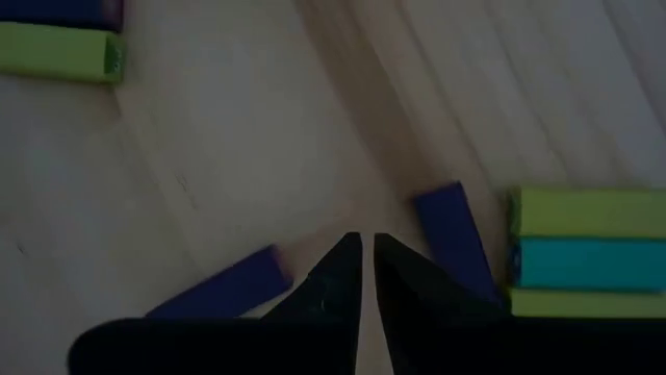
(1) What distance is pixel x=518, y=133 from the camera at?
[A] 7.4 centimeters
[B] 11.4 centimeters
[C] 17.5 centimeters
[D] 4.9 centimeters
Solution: C
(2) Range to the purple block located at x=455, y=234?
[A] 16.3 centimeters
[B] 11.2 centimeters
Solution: A
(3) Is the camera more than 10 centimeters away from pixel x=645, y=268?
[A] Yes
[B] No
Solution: A
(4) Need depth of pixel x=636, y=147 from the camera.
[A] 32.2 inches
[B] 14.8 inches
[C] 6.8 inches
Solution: C
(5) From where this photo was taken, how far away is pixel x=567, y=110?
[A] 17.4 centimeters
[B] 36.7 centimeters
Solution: A
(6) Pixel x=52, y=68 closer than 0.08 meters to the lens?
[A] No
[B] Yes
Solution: A
